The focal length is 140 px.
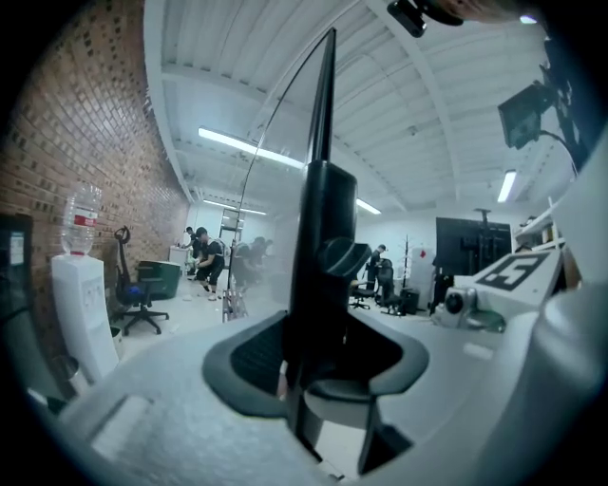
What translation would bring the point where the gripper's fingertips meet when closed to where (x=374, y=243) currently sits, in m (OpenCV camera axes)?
(1.799, -0.022, 3.517)

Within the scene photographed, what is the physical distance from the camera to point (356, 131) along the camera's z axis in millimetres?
1486

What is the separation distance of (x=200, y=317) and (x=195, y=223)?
3.040 metres

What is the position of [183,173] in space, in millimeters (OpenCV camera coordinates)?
(-3064, -1719, 2690)

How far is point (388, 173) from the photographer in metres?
2.190

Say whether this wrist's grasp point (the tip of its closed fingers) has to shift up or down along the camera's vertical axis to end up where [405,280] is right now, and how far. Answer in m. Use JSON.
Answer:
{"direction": "down", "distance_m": 0.638}

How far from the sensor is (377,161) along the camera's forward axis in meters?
1.967

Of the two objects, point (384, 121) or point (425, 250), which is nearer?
point (384, 121)

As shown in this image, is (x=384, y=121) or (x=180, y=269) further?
(x=180, y=269)

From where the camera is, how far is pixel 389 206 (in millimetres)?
3406

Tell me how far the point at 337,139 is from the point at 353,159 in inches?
15.13

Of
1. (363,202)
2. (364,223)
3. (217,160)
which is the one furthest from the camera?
(364,223)

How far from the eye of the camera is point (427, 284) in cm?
222.6

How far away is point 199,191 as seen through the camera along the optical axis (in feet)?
11.049

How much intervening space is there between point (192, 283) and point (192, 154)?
2538 mm

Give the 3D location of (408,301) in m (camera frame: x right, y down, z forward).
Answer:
(1.900, 1.120, 2.266)

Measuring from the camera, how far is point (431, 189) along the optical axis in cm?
226.8

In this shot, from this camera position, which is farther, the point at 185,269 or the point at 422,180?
the point at 185,269

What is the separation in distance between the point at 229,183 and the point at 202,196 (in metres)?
0.996

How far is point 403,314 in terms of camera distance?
86.10 inches

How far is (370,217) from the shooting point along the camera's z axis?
388.8 centimetres

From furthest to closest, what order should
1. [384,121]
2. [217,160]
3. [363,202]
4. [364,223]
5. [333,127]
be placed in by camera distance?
[364,223] → [363,202] → [217,160] → [333,127] → [384,121]

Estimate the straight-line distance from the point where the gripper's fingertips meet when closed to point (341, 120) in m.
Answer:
1.994

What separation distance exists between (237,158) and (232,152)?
167mm

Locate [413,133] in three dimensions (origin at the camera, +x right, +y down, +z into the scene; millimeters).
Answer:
(1244, -1279, 1197)

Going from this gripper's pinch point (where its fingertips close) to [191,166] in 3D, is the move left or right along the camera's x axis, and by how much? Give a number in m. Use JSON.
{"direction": "left", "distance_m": 2.593}

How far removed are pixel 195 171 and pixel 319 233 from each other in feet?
13.271
